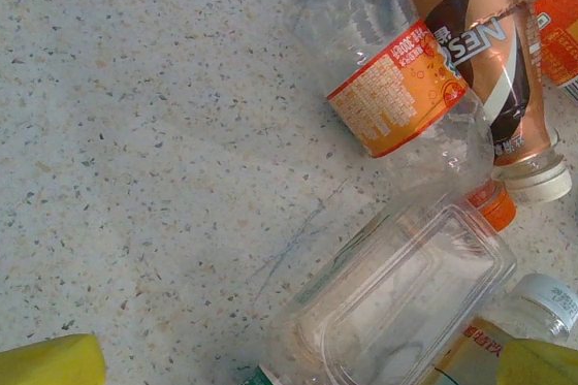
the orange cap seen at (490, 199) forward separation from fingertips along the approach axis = 12.2 cm
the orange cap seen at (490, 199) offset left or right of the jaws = Right 9.8 cm
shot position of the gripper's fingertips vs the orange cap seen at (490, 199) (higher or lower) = Lower
